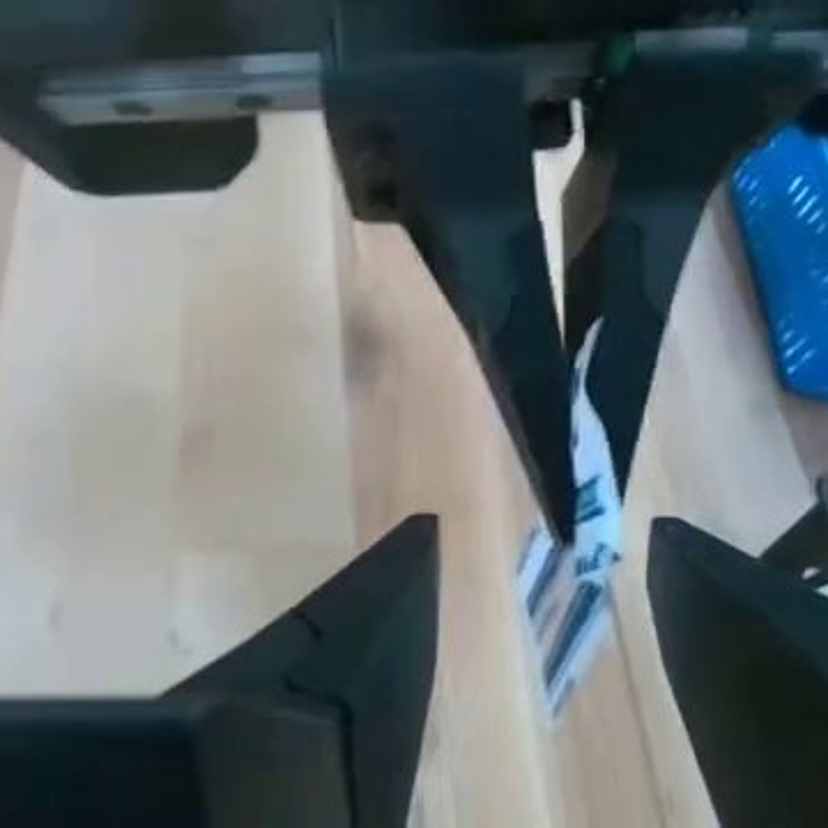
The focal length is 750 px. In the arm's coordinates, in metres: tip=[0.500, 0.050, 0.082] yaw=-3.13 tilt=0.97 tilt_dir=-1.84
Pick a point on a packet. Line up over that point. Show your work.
Packet: at (583, 546)
Going straight down, the gripper lands at: (376, 676)
Error right in the image ≈ 0.010 m
Error up in the image ≈ 0.003 m
Image right, in the arm's axes = (cos(yaw), sin(yaw)) = (cos(-3.13), sin(-3.13)) = (-1.000, -0.012)
Image up, in the arm's axes = (-sin(yaw), cos(yaw)) = (0.012, -1.000)
Move = error right × image right + error up × image up = 0.010 × (-1.000, -0.012) + 0.003 × (0.012, -1.000) = (-0.010, -0.003) m
New position = tip + move = (0.500, 0.050) + (-0.010, -0.003) = (0.490, 0.047) m
Length of the move = √((-0.010)² + (-0.003)²) = 0.010 m
Lined up before moving (within 0.02 m)? 0.010 < 0.02, so yes
